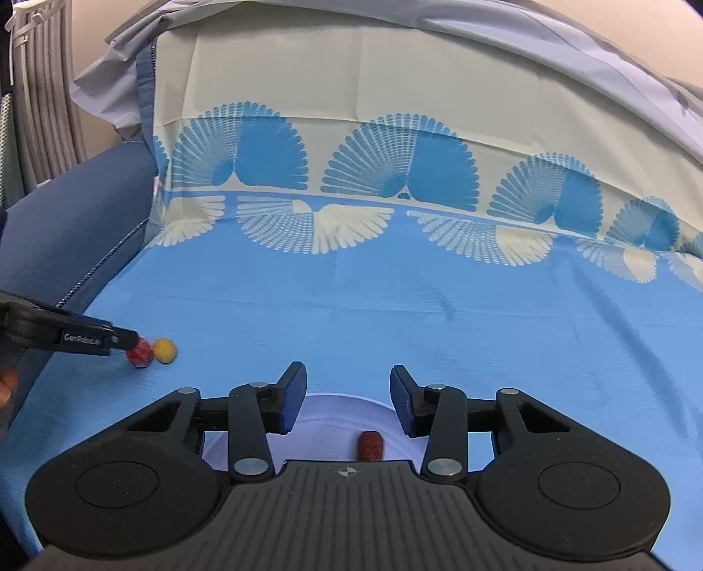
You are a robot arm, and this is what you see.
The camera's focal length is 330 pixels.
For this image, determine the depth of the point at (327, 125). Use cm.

49.8 cm

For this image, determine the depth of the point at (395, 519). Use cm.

4.4 cm

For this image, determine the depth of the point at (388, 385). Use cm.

30.1 cm

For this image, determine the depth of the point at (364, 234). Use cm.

50.1 cm

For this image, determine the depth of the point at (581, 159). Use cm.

47.5 cm

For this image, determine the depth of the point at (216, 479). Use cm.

5.1 cm

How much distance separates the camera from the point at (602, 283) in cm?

41.9 cm

